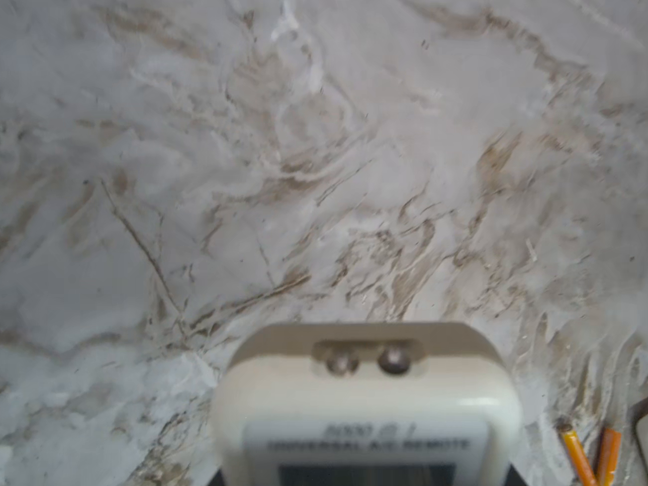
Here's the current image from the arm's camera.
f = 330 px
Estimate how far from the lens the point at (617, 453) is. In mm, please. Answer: Somewhere near 240 mm.
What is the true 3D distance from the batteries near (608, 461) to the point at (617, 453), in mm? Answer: Around 21 mm.
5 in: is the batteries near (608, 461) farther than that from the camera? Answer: Yes.
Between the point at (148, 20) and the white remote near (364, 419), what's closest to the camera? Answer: That would be the white remote near (364, 419).
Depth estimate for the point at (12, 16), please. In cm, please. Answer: Maybe 23.3 cm.
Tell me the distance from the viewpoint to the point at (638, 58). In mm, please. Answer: The camera is 302 mm from the point at (638, 58).
